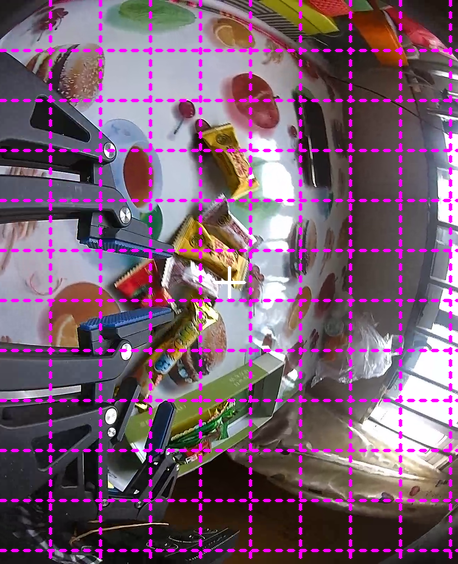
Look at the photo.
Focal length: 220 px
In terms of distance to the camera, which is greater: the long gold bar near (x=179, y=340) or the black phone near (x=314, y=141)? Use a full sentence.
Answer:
Seen from the camera, of the long gold bar near (x=179, y=340) and the black phone near (x=314, y=141) the further one is the black phone.
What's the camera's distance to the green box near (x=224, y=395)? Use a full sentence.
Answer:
In this image, the depth of the green box near (x=224, y=395) is roughly 241 millimeters.
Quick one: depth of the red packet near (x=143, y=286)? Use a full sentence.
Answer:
The distance between the lens and the red packet near (x=143, y=286) is 170 millimeters.
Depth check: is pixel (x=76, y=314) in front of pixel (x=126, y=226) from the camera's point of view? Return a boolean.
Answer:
False
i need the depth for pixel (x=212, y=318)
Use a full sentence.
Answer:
The distance between the lens and pixel (x=212, y=318) is 213 millimeters.
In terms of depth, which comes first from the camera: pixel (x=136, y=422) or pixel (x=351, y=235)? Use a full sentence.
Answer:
Between pixel (x=351, y=235) and pixel (x=136, y=422), the nearer to the camera turns out to be pixel (x=136, y=422).
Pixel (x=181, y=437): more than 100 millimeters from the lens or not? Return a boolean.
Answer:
True
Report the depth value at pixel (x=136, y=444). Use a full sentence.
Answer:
Measured from the camera, pixel (x=136, y=444) is 193 millimeters away.
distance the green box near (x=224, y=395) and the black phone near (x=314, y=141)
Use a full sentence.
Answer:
The segment joining the green box near (x=224, y=395) and the black phone near (x=314, y=141) has a length of 388 millimeters.
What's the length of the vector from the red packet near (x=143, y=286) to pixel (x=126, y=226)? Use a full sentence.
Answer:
A string stretched from the red packet near (x=143, y=286) to pixel (x=126, y=226) would measure 98 millimeters.
